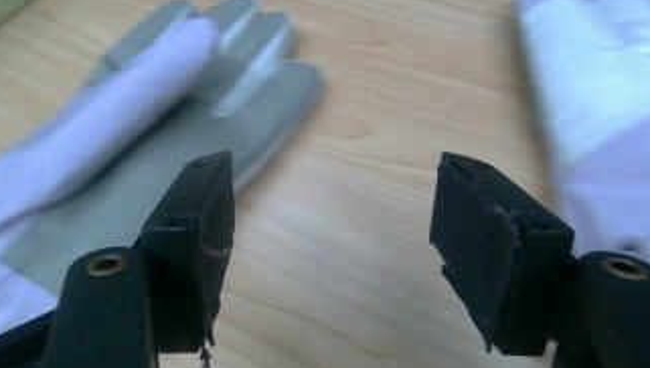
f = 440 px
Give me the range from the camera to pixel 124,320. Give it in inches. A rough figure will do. Depth: 2 inches.
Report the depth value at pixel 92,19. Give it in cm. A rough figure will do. Looks like 28 centimetres.
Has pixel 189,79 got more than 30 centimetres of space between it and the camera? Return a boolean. false
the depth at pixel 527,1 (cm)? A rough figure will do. 23 centimetres from the camera.
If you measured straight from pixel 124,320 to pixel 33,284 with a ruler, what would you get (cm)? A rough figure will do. Straight line: 12 centimetres.
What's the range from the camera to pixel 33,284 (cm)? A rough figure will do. The camera is 15 centimetres from pixel 33,284.
